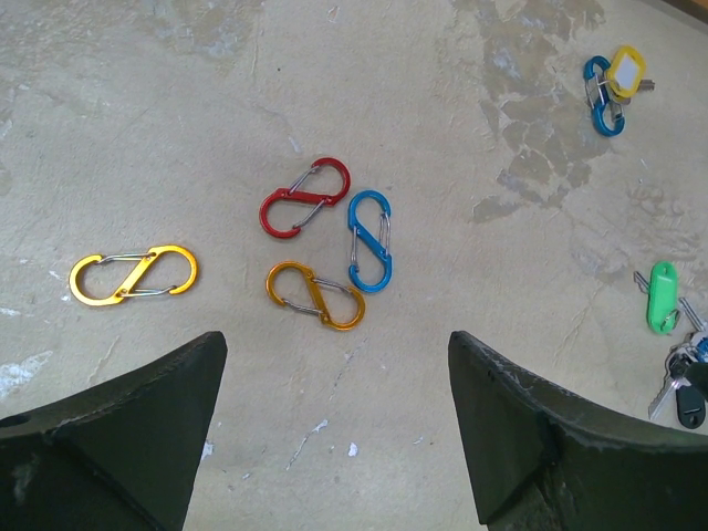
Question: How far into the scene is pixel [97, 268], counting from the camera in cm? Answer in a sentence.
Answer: It's roughly 18.5 centimetres from the lens.

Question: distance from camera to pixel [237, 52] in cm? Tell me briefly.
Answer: Depth: 20.6 centimetres.

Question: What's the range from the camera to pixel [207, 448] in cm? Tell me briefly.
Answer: About 19.8 centimetres.

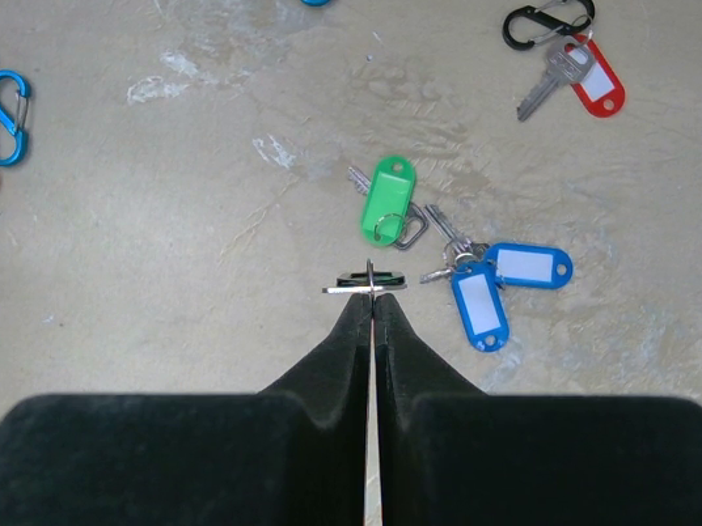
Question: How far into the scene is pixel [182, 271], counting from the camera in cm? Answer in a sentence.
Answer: It's roughly 28.0 centimetres from the lens.

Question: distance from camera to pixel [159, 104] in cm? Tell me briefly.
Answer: Depth: 28.1 centimetres.

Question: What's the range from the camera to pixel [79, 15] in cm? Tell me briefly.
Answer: About 28.4 centimetres.

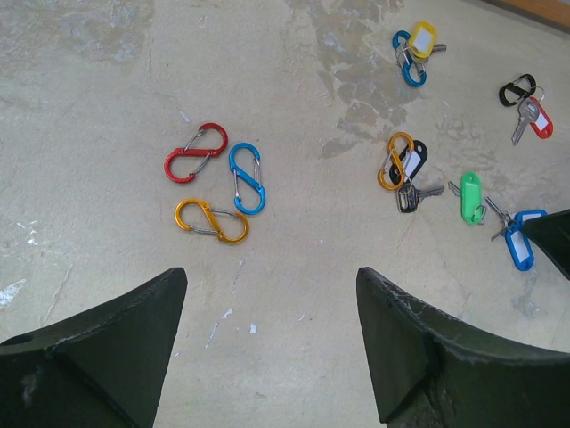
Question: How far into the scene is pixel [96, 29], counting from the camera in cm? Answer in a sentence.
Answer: It's roughly 22.6 centimetres from the lens.

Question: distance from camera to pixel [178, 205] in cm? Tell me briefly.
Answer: Depth: 23.3 centimetres.

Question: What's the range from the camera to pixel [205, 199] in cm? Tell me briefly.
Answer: About 24.2 centimetres.

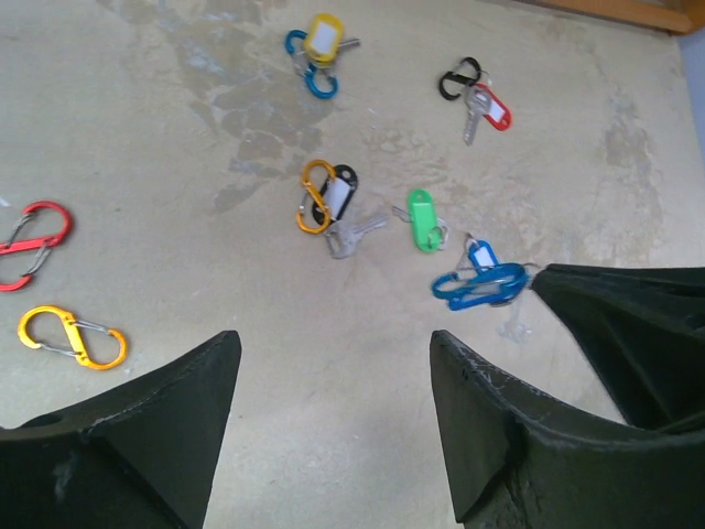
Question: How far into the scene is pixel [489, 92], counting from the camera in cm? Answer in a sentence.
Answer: It's roughly 36.9 centimetres from the lens.

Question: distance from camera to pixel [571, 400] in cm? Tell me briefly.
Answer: Depth: 37.6 centimetres.

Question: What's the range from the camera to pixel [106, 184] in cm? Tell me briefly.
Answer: About 23.9 centimetres.

